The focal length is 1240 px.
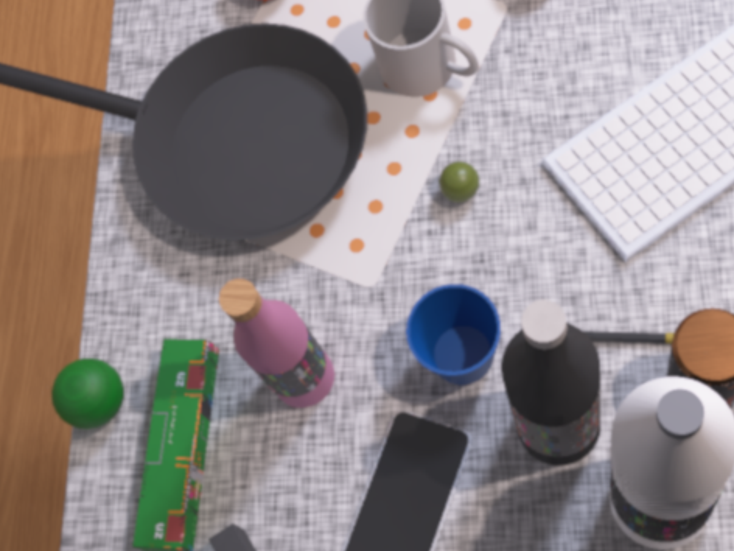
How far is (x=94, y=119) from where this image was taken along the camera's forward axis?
7.448 ft

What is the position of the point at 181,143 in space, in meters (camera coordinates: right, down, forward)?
(-0.192, -0.136, 1.286)

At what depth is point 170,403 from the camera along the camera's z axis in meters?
1.156

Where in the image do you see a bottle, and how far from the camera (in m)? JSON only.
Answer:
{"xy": [669, 461], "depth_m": 0.829}

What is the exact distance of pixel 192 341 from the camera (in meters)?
1.174

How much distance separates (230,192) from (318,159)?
0.094m

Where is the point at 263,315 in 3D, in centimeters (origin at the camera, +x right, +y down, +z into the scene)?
(-8.2, 3.1, 99.0)

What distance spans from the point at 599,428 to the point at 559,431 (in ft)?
0.362

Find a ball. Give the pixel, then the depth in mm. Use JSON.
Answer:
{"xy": [459, 181], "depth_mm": 1180}

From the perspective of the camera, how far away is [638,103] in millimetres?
1198

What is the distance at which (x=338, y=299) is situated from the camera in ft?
3.942

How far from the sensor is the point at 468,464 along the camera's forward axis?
1124 millimetres

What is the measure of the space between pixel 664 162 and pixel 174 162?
19.36 inches

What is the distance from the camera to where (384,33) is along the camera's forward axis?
1.263 metres

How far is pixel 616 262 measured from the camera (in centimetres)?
116.5

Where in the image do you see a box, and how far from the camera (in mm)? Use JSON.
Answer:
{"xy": [176, 447], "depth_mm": 1140}
